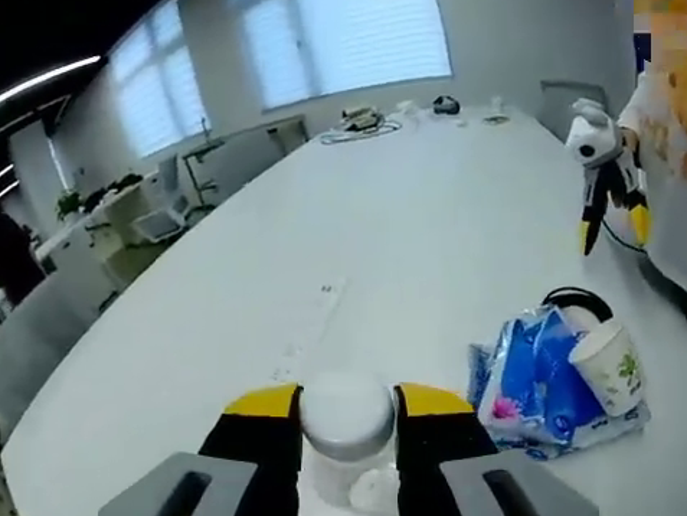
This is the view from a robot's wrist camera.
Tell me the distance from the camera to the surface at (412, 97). 83.4 in
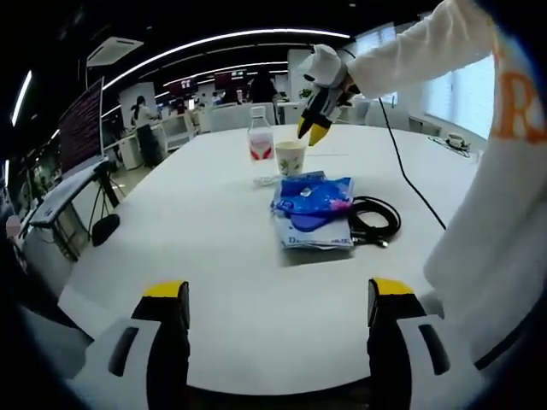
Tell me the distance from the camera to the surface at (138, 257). 9.5 in
